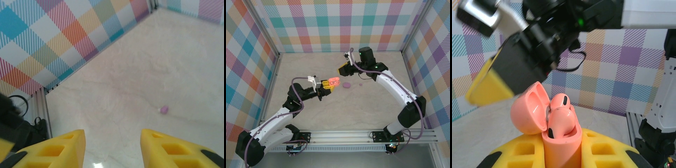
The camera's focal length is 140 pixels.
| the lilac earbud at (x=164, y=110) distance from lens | 37 centimeters |
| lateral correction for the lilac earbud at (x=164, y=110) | Right |
